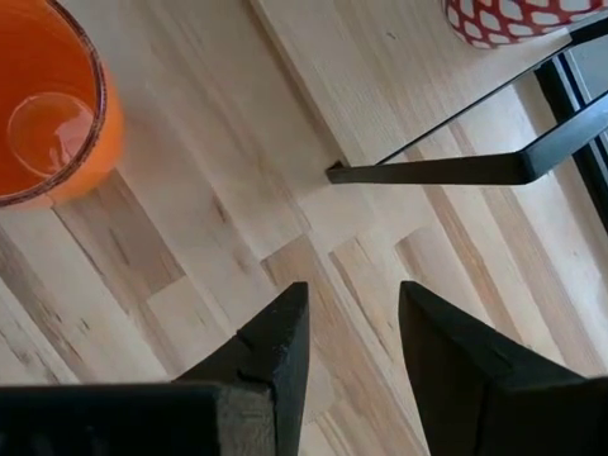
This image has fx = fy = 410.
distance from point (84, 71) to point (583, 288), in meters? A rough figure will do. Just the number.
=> 0.41
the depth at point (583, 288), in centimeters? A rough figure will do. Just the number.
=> 35
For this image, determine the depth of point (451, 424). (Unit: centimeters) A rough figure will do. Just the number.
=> 7
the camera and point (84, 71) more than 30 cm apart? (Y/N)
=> N.
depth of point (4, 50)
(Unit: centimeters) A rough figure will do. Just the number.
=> 19
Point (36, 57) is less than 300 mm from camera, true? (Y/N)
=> Y.
